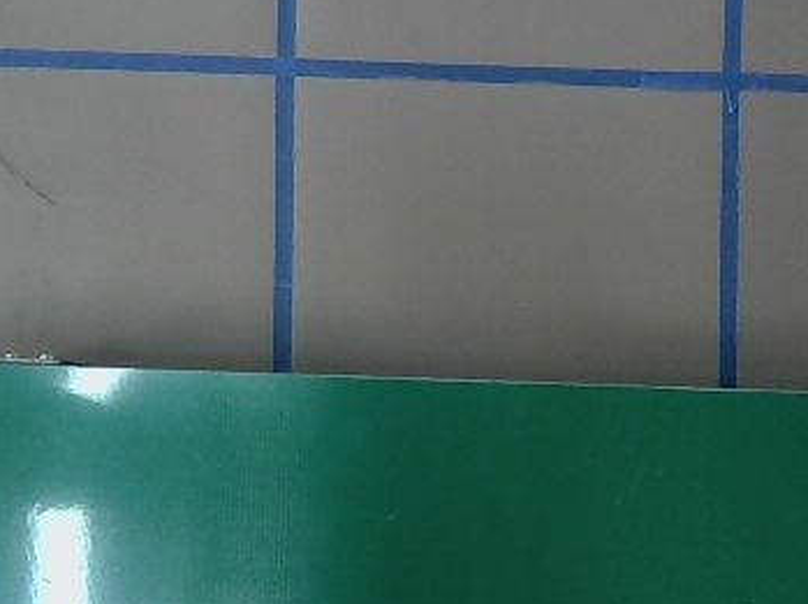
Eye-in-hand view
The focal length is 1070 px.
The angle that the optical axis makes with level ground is 83 degrees.
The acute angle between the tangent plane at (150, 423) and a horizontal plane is 0 degrees.
